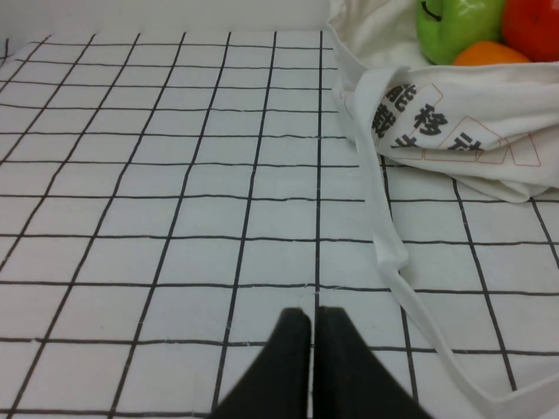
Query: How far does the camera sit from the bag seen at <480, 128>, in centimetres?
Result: About 31.7 cm.
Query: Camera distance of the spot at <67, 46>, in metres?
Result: About 0.538 m.
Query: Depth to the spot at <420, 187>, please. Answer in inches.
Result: About 14.4 in.
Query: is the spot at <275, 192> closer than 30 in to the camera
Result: Yes.
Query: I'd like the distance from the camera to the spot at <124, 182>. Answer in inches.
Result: About 14.8 in.
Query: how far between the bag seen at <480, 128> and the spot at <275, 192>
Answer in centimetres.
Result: About 13.9 cm.
